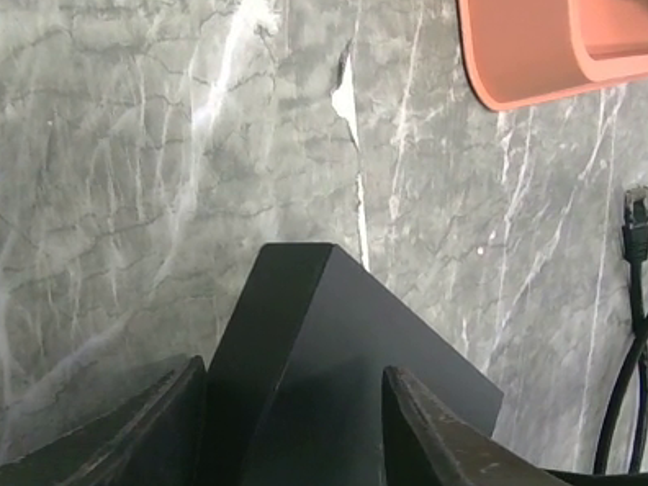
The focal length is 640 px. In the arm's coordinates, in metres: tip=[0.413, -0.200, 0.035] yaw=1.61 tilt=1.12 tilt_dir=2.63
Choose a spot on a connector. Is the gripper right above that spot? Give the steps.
Connector: pixel (637, 233)
Spot straight below the gripper: (291, 379)
Gap right in the image ≈ 0.273 m
Gap up in the image ≈ 0.057 m
Image right, in the arm's axes = (cos(yaw), sin(yaw)) = (cos(1.61), sin(1.61)) = (-0.039, 0.999)
Image up, in the arm's axes = (-sin(yaw), cos(yaw)) = (-0.999, -0.039)
Move = gap right · image right + gap up · image up = 0.273 · (-0.039, 0.999) + 0.057 · (-0.999, -0.039) = (-0.068, 0.271) m
New position = tip + move = (0.413, -0.200) + (-0.068, 0.271) = (0.345, 0.071) m
Length of the move = √((-0.068)² + 0.271²) = 0.279 m
Lined up (within 0.02 m)? 0.279 ≥ 0.02, so no
